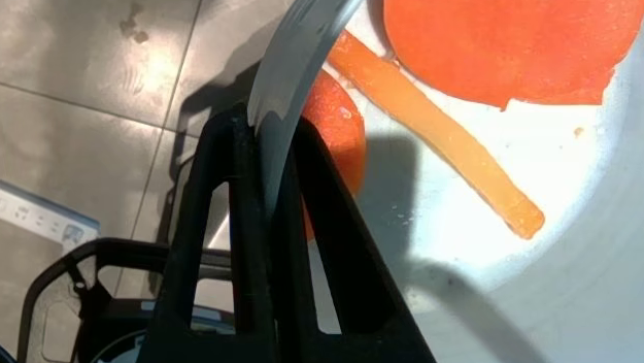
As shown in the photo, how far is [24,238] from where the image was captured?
1199mm

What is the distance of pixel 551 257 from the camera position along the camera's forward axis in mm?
193

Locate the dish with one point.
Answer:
(623, 215)

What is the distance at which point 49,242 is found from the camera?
1.21 m

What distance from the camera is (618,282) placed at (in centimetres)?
18.6

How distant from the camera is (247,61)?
116.4 centimetres

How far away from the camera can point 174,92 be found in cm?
115.9

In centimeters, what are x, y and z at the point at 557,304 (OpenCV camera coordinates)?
(6.0, 3.2, 19.0)

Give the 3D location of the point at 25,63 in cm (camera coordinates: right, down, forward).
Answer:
(-50.9, -20.3, 108.4)

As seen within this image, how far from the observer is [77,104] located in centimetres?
112.9

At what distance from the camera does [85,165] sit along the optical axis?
1.17 metres

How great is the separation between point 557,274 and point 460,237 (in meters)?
0.03
